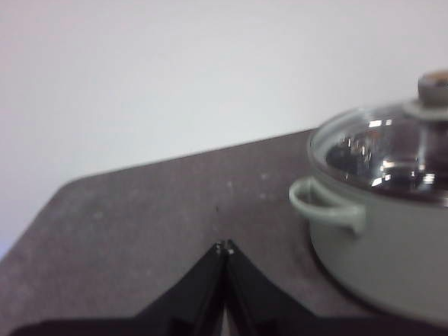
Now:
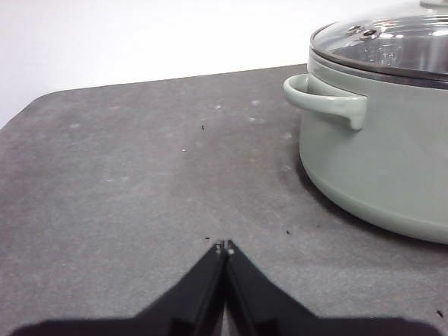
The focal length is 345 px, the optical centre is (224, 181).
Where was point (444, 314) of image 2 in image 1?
out of view
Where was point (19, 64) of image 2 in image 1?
[44, 156]
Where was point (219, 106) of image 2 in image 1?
[230, 183]
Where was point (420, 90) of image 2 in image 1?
[410, 205]
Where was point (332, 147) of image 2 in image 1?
[340, 245]
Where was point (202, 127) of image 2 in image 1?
[216, 208]
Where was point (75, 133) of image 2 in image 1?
[99, 223]
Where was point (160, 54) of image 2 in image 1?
[172, 135]
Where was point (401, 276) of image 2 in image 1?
out of view
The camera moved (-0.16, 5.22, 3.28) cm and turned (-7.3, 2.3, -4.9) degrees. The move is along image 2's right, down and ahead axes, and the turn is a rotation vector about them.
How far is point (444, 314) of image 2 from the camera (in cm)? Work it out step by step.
Same point in image 1: out of view, so can't triangulate
Estimated depth: about 22.8 cm
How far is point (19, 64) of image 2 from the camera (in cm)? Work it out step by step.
Same point in image 1: (44, 156)
Lens distortion: small
Corrected for the turn = (44, 156) rotated by (7.3, -2.3, 4.9) degrees = (27, 93)
Parallax in y = 93 - 64 = 29 px
Pixels from centre = 93 - 181 = -88 px
Depth = (focal length * move down - pixels from centre * move ahead) / parallax = (345 * 5.22 - (-88) * 3.28) / 29 = (1800.9 - (-288.64)) / 29 = 2089.54 / 29 = 72.1 cm
